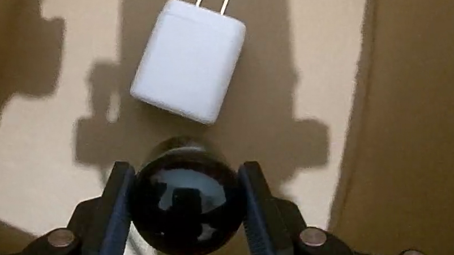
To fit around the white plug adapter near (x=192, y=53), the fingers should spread 41 mm.
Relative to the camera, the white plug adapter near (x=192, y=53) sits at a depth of 157 mm.
